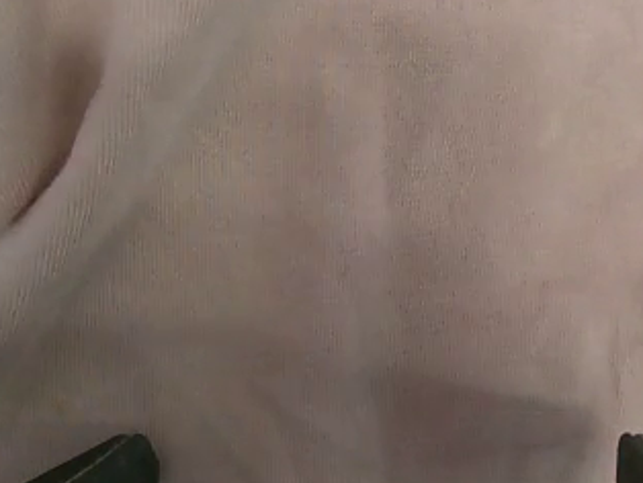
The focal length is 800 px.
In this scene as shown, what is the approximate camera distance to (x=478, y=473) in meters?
0.171

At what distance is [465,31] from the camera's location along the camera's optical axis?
0.147 metres

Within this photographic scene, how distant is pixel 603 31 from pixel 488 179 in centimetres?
3.6

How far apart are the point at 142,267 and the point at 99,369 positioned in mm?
20

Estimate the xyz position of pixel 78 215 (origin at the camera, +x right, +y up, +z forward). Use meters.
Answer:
(-0.040, 0.004, 0.140)

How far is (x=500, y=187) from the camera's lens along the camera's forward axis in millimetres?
156

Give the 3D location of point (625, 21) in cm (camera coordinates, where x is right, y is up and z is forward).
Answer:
(5.9, 4.3, 15.3)

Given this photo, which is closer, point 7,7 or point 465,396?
point 7,7

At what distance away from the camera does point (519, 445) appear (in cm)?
17.2

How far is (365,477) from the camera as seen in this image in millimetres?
165

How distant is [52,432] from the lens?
0.147 meters

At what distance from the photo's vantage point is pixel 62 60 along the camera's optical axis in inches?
5.27

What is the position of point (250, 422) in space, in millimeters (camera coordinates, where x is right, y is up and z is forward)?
(-14, -35, 156)

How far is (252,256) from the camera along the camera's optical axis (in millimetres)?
148

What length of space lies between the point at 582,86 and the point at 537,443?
78mm

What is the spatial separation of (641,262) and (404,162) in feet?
0.196

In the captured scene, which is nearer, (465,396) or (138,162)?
(138,162)

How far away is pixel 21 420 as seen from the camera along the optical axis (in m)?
0.145

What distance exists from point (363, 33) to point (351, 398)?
70 mm

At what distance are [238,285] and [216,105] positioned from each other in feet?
0.105

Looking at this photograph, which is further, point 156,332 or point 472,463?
point 472,463
